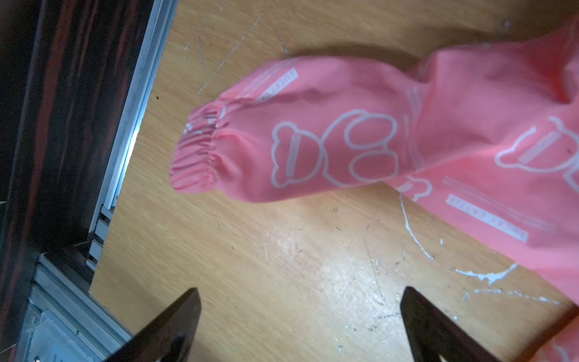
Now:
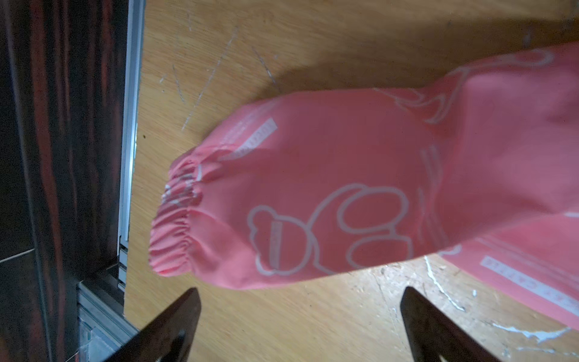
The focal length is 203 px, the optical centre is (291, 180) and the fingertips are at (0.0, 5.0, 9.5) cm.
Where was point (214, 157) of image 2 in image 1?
[238, 101]
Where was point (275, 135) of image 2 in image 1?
[295, 82]
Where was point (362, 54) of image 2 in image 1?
[362, 42]
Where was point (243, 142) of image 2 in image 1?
[266, 89]
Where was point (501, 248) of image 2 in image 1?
[460, 187]
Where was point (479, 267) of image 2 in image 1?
[445, 206]
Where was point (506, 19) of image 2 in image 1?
[461, 29]
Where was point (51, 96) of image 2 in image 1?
[69, 49]
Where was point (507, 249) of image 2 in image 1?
[464, 187]
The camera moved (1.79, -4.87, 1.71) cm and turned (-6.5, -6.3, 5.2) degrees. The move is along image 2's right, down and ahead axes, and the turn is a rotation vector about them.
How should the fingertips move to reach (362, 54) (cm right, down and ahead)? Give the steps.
Same point in image 1: (362, 42)
Lens distortion: small
Corrected for the turn = (362, 42) rotated by (6.5, 6.3, -5.2) degrees = (380, -10)
Shift in y = -10 - 54 = -64 px
Pixels from centre = -10 - 180 = -190 px
Depth = (focal length * move down - pixels from centre * move ahead) / shift = (203 * (-4.87) - (-190) * 1.71) / (-64) = (-988.61 - (-324.9)) / (-64) = -663.71 / (-64) = 10.4 cm
Right of the camera: about 3.6 cm
Down from the camera: about -6.1 cm
From the fingertips = (right, down, depth) - fingertips = (3.6, -6.1, 10.4) - (0.0, 5.0, 9.5) = (3.6, -11.1, 0.9) cm
Between the fingers? no
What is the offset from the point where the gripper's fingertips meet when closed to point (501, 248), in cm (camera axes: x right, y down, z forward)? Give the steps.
Same point in image 1: (460, 187)
Lens distortion: small
Corrected for the turn = (460, 187) rotated by (6.5, 6.3, -5.2) degrees = (502, 145)
Shift in y = 145 - 248 = -103 px
Pixels from centre = 145 - 180 = -35 px
Depth = (focal length * move down - pixels from centre * move ahead) / shift = (203 * (-4.87) - (-35) * 1.71) / (-103) = (-988.61 - (-59.85)) / (-103) = -928.76 / (-103) = 9.0 cm
Right of the camera: about 9.4 cm
Down from the camera: about 2.8 cm
From the fingertips = (right, down, depth) - fingertips = (9.4, 2.8, 9.0) - (0.0, 5.0, 9.5) = (9.4, -2.2, -0.5) cm
Between the fingers? no
